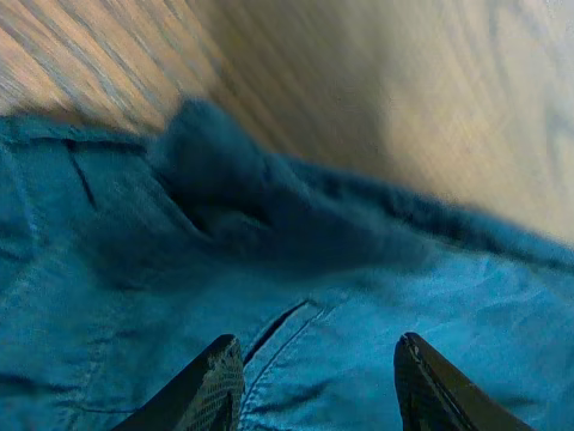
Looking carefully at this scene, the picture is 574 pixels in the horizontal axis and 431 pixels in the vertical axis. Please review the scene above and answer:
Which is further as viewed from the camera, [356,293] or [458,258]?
[458,258]

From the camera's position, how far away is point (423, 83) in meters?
0.233

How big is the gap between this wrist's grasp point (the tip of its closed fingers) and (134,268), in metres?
0.107

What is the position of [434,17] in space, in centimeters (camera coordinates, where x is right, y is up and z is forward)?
(9.1, 12.2, 23.2)

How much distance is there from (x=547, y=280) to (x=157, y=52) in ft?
1.071

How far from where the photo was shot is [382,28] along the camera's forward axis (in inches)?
8.50

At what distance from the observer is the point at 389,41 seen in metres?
0.219

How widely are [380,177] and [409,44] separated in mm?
81

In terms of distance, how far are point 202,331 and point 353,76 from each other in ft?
0.503

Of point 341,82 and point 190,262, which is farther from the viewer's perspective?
point 341,82

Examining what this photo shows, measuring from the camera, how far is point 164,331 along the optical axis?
180mm

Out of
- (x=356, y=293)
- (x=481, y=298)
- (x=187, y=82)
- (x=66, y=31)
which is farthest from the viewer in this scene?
(x=481, y=298)

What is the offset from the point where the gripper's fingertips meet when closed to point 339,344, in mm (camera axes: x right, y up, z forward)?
(23, -40, 127)

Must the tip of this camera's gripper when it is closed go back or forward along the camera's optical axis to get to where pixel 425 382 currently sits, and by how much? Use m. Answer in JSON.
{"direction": "back", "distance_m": 0.027}

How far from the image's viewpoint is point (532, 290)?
294 millimetres

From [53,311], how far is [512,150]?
0.297m

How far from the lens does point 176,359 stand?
183 millimetres

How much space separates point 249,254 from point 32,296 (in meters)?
0.087

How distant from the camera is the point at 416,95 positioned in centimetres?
23.1

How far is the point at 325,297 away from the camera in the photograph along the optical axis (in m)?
0.216

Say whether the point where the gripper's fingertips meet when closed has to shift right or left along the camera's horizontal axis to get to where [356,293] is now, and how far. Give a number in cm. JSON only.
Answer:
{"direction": "right", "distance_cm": 3.4}

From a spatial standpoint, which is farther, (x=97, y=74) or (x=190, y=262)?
(x=190, y=262)

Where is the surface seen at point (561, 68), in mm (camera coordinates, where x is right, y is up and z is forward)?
(222, 119, 294)

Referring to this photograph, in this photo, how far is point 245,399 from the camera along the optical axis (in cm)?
20.0

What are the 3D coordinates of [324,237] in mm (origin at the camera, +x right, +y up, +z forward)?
(20, -12, 205)

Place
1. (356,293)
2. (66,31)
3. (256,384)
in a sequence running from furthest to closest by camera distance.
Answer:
(356,293) → (256,384) → (66,31)

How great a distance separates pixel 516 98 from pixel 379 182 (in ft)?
0.462
